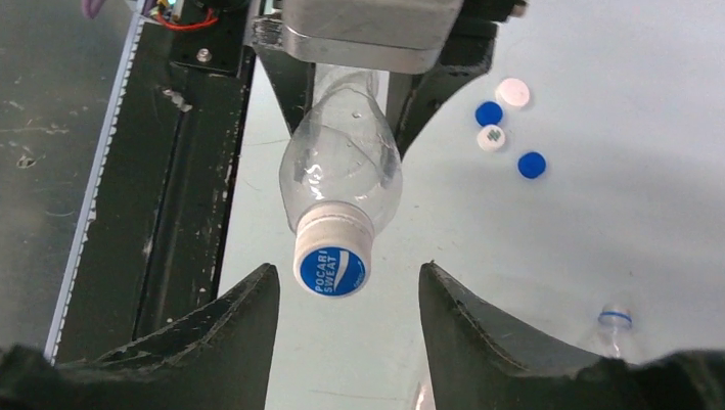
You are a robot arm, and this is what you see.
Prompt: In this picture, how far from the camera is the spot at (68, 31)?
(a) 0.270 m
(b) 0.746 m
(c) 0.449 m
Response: c

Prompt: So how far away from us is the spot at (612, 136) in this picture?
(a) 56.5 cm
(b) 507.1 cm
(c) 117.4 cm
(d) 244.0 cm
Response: a

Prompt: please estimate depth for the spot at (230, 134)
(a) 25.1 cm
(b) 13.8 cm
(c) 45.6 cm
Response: c

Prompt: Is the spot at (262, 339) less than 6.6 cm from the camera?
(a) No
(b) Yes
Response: a

